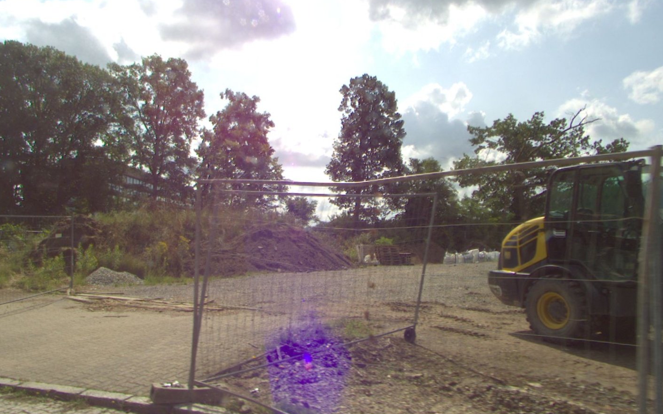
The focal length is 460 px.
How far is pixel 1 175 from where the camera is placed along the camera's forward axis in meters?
55.1

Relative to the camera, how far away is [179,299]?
10.2m

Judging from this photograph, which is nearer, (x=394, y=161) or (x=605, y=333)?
(x=605, y=333)

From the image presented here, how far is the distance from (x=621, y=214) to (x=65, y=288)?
43.5 feet

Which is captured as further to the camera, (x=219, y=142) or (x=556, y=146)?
(x=219, y=142)

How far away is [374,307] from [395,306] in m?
0.55

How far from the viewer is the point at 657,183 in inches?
90.7

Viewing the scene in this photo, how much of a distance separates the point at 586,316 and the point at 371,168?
184 feet

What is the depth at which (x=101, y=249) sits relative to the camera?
56.9ft

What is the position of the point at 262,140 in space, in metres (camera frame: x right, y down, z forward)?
(-9.40, -8.66, 62.64)

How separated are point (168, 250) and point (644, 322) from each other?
15.2 metres

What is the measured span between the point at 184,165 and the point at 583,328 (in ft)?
205

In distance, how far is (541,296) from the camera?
7.09m

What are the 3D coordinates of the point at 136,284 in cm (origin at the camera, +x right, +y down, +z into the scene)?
(-597, 227, 1358)

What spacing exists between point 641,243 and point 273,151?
59.4 meters

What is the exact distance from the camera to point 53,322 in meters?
7.58

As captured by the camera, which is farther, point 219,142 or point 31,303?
point 219,142

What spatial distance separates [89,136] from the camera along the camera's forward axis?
2414 inches

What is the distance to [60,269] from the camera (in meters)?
14.9

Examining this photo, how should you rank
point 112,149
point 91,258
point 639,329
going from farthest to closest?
point 112,149 > point 91,258 > point 639,329

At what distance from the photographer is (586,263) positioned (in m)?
6.65

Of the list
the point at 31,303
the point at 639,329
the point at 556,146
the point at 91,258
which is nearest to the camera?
the point at 639,329

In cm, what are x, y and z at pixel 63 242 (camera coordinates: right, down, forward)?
(-1037, 130, 1713)
